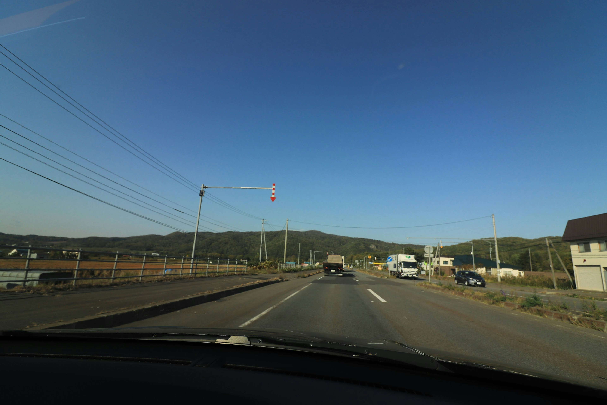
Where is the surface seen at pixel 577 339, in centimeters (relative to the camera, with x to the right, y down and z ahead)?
(596, 298, 620)

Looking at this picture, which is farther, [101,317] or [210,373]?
[101,317]

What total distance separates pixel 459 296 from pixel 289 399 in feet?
53.4

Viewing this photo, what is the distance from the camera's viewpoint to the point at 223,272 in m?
27.2

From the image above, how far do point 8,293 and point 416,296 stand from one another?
618 inches

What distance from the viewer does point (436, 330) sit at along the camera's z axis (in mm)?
6465

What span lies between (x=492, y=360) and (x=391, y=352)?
3.05ft

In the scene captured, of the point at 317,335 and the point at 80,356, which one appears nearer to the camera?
the point at 80,356

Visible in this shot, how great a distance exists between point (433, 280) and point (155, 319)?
40861 millimetres

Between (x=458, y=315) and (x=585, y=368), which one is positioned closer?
(x=585, y=368)

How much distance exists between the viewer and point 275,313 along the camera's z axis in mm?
7910

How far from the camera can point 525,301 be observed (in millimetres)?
10477

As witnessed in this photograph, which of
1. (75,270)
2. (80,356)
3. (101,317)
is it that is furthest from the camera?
(75,270)

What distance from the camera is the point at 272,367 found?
7.54 feet

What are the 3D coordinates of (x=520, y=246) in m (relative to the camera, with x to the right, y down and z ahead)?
(42.64, 8.70, 55.94)

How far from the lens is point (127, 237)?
138ft

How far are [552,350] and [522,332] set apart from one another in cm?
165

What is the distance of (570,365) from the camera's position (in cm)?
430

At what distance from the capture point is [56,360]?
227 centimetres

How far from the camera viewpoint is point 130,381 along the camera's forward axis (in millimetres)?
1867

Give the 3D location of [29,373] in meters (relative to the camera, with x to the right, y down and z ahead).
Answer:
(-1.90, 1.19, 1.98)

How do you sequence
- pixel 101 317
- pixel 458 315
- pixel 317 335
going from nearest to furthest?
pixel 317 335 → pixel 101 317 → pixel 458 315

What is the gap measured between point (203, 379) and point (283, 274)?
3273 centimetres
